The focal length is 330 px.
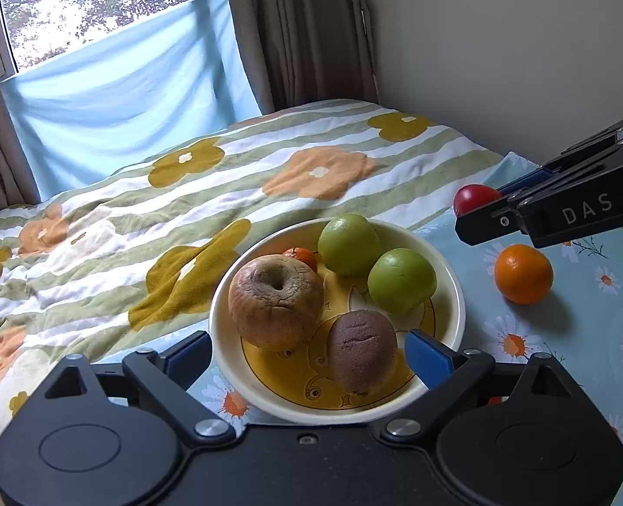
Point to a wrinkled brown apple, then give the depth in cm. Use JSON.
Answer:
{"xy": [276, 301], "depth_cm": 21.2}

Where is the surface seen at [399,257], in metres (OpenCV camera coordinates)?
(0.066, 0.003, 0.239)

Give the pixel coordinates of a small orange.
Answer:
(302,257)

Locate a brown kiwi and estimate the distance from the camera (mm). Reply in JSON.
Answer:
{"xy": [363, 351], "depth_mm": 201}

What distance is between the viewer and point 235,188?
0.815m

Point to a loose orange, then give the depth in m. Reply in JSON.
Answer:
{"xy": [523, 273], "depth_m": 0.229}

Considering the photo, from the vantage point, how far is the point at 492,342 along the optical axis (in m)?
0.229

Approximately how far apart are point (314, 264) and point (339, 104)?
112.6 centimetres

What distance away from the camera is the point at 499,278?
24.8 centimetres

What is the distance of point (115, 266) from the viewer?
26.40 inches

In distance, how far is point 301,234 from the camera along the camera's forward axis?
12.27 inches

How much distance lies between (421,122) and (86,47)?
4.505 ft

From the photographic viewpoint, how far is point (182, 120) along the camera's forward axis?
1.304 metres

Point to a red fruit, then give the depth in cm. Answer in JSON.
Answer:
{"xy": [474, 196], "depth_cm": 16.9}

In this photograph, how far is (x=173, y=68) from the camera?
1.161m

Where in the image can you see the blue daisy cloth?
[596, 342]

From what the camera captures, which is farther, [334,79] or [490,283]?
[334,79]

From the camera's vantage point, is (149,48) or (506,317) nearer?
(506,317)

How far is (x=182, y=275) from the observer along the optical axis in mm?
591

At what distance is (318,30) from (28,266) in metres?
1.420

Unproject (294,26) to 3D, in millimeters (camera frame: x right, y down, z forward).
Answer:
(-70, -951, 1118)

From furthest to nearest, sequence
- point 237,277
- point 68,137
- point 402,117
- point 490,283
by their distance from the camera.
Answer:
point 68,137 > point 402,117 > point 490,283 > point 237,277

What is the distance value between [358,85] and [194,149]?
82.7 cm
